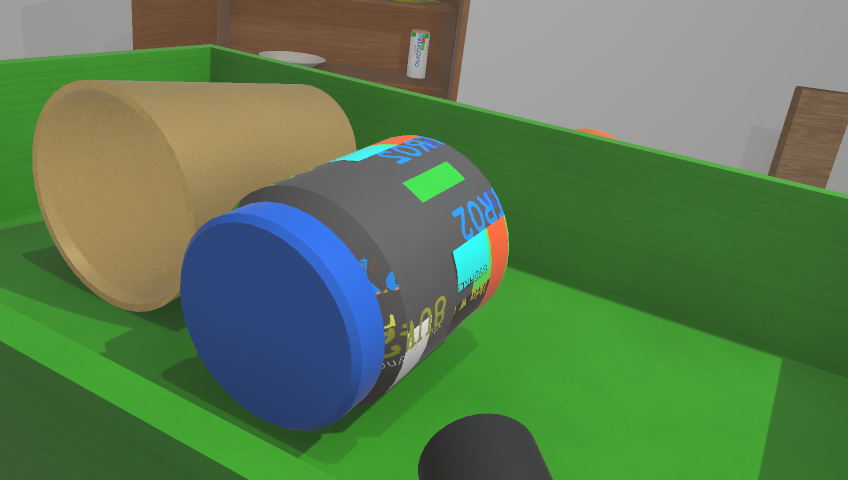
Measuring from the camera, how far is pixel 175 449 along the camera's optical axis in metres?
0.11

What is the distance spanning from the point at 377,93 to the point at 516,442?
23.2 centimetres

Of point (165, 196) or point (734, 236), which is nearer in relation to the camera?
point (734, 236)

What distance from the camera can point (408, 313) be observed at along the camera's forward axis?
0.20 meters

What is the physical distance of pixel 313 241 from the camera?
7.55 inches

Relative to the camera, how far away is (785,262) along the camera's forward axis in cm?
29.6

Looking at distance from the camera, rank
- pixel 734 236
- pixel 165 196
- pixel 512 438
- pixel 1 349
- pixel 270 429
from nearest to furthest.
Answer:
pixel 1 349 → pixel 512 438 → pixel 270 429 → pixel 734 236 → pixel 165 196

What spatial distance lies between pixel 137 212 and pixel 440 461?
19.7 cm

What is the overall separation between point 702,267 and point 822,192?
5.6 cm

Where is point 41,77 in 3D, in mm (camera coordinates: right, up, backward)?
(-176, 75, -333)

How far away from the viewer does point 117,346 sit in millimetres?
254

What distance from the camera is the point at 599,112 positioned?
3.01 meters

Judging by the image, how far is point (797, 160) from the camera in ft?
8.06

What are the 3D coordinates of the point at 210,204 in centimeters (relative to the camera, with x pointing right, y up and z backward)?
(-7.4, 1.2, -25.0)

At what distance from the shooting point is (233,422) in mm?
224

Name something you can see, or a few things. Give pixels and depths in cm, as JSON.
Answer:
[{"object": "cup", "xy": [134, 180], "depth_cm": 31.4}]

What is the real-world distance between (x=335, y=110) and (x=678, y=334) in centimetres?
18.3

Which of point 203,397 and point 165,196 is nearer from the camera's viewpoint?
point 203,397
